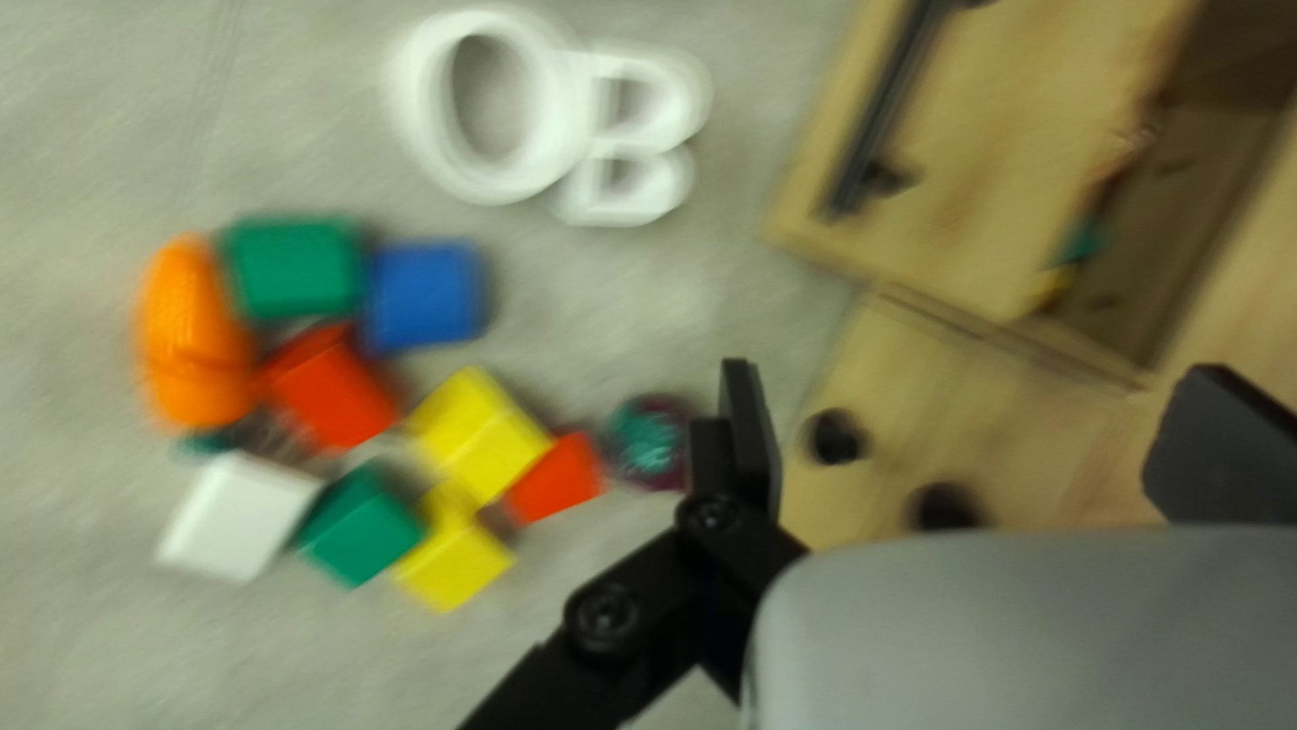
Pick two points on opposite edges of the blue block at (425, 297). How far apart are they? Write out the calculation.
Physical size ~ 4.0 cm
Edge pixels: (422, 243), (428, 345)
Size in pixels = sqrt((428 - 422)**2 + (345 - 243)**2) = 102 px
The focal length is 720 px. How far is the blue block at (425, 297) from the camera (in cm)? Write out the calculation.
Depth = focal length * physical size / size in pixels = 720 * 4.0 / 102 = 28.2 cm
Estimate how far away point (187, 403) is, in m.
0.257
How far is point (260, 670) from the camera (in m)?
0.349
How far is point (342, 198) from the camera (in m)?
0.282
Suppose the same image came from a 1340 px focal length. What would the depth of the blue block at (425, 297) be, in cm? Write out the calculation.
Depth = focal length * physical size / size in pixels = 1340 * 4.0 / 102 = 52.5 cm
